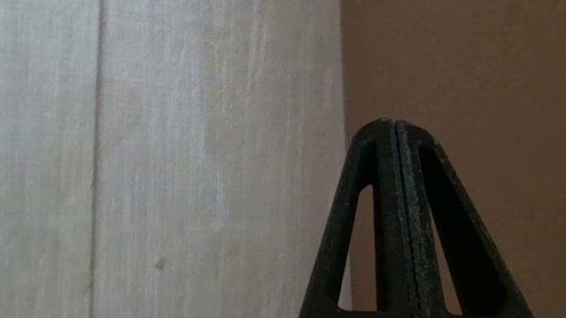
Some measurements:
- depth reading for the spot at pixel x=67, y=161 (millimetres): 181
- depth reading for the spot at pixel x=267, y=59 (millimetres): 205
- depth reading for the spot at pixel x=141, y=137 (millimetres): 189
